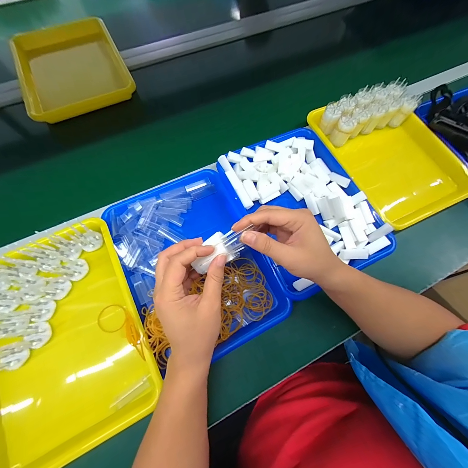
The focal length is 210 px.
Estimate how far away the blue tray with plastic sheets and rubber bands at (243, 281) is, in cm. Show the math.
Opposite edges: (157, 186), (224, 356)
Actual size ≈ 33.8 cm
Size in the image = √((224 - 157)² + (356 - 186)²) = 183 px
Distance from the camera = focal length × actual size / size in the image = 210 × 33.8 / 183 = 38.8 cm
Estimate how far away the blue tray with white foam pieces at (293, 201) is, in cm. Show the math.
Opposite edges: (220, 155), (316, 293)
Actual size ≈ 34.6 cm
Size in the image = √((316 - 220)² + (293 - 155)²) = 168 px
Distance from the camera = focal length × actual size / size in the image = 210 × 34.6 / 168 = 43.2 cm
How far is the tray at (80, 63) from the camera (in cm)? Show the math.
Opposite edges: (21, 94), (125, 64)
Actual size ≈ 29.2 cm
Size in the image = √((125 - 21)² + (94 - 64)²) = 108 px
Distance from the camera = focal length × actual size / size in the image = 210 × 29.2 / 108 = 56.8 cm
